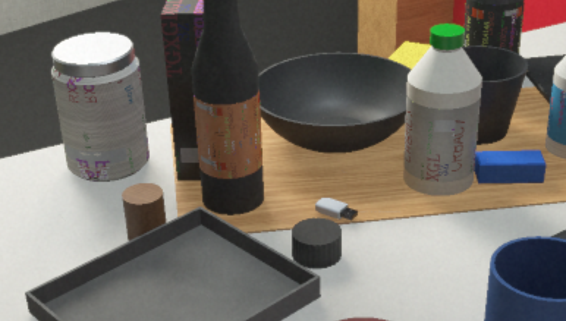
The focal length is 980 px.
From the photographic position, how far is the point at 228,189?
90.6 cm

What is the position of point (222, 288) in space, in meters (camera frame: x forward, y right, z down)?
(0.815, -0.051, 0.107)

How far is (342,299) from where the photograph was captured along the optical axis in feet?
2.641

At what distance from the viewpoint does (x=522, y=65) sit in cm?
101.7

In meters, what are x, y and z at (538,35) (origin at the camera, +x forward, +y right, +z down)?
(1.273, 0.322, -0.157)

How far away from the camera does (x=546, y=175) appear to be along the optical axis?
0.966 metres

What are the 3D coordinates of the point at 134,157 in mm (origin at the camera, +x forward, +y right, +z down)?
(983, -151, -3)

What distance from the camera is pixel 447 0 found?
245.3 cm

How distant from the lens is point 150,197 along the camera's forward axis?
860mm

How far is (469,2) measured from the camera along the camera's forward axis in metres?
1.067

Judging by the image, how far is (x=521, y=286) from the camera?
29.86 inches

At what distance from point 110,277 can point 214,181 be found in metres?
0.139

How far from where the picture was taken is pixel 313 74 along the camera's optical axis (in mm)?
1101

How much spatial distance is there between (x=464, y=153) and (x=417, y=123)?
0.171ft
